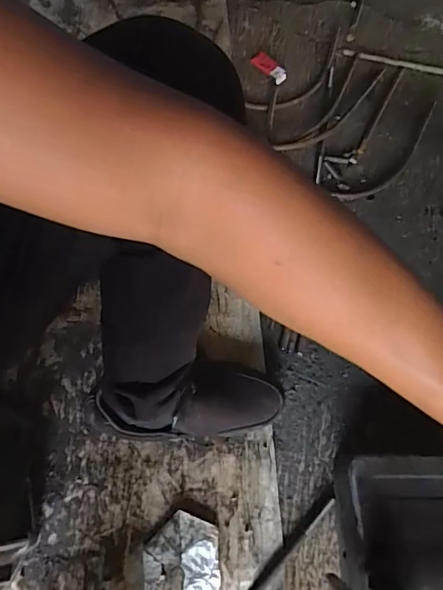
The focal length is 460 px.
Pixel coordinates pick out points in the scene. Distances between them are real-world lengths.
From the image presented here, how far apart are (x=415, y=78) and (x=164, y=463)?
0.86 metres

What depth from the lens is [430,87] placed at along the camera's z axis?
0.93 meters

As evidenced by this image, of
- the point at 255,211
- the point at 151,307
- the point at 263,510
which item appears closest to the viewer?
the point at 255,211

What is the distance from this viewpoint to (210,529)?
23.79 inches

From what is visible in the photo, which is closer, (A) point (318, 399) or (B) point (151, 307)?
(B) point (151, 307)

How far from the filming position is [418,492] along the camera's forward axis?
591 millimetres

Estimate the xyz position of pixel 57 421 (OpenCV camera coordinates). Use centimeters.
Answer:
(-23.3, 17.8, 65.5)

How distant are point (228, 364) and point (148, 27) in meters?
0.48

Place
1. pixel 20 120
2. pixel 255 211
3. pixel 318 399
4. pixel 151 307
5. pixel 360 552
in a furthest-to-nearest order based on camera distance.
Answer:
pixel 318 399
pixel 360 552
pixel 151 307
pixel 255 211
pixel 20 120

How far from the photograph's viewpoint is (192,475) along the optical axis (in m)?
0.63

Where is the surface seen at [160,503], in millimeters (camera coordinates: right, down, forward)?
(-80, 272, 619)

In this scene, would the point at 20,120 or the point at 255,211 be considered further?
the point at 255,211

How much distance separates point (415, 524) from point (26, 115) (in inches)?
24.11

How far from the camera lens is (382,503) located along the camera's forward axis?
22.96 inches

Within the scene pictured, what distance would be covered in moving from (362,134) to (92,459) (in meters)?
0.72

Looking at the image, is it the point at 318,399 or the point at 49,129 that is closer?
the point at 49,129

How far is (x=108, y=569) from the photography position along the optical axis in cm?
58.2

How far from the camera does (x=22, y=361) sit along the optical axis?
68.0cm

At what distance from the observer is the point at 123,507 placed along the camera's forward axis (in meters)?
0.61

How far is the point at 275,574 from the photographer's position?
0.60m

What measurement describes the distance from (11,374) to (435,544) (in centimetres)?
59.3

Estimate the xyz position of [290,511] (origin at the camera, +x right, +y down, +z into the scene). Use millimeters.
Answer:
(90, 286, 631)

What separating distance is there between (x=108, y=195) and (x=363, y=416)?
58.2 cm
